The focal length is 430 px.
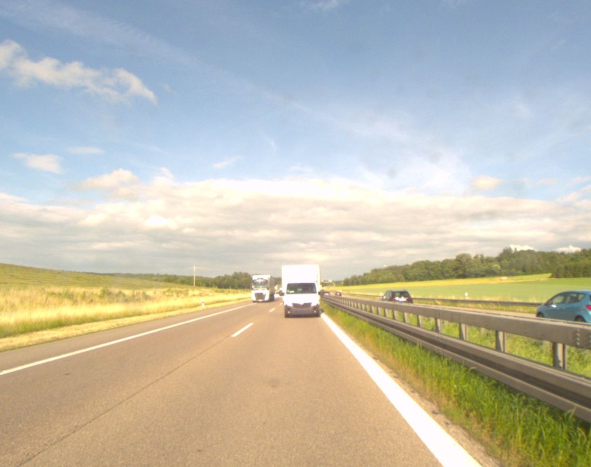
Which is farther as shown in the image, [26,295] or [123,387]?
[26,295]

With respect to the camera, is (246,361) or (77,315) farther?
(77,315)

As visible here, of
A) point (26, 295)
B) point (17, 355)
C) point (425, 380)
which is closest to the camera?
point (425, 380)

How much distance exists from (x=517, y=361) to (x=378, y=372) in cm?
286

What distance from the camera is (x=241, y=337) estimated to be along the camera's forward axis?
49.6 feet

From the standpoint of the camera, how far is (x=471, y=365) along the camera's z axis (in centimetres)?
539

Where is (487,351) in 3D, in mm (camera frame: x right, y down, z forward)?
(3489, 2146, 7566)

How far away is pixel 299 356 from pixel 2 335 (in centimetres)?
1409

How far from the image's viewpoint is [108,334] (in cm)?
1825

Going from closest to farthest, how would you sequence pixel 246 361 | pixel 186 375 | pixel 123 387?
pixel 123 387 < pixel 186 375 < pixel 246 361

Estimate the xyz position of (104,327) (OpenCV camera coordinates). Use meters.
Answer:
(-9.72, 4.84, 21.51)

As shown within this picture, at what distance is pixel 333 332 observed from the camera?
16.0 m

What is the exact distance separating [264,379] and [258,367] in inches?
49.0

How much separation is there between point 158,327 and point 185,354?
10966 mm

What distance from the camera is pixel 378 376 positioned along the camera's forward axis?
7.89 meters

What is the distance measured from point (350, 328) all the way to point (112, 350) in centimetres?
871

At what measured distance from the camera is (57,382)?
8.17 meters

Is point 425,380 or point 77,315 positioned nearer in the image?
point 425,380

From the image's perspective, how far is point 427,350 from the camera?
7.44 meters

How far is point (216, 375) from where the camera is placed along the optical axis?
27.6 feet

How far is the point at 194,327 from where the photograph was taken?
20.0 meters

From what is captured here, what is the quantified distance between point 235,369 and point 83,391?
9.52 feet

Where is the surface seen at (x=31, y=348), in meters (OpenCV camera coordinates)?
(-8.95, 3.91, 14.27)
